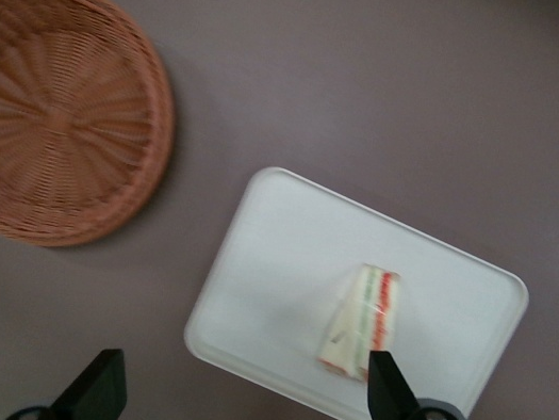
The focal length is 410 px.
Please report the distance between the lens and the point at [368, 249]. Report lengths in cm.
The point at [368, 249] sits about 51.9cm away.

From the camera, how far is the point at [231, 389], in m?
Estimated at 0.534m.

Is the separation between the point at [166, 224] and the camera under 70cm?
yes

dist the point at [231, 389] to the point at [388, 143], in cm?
About 37.5cm.

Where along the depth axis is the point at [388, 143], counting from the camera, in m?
0.512m from the camera.

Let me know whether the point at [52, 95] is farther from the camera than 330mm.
yes

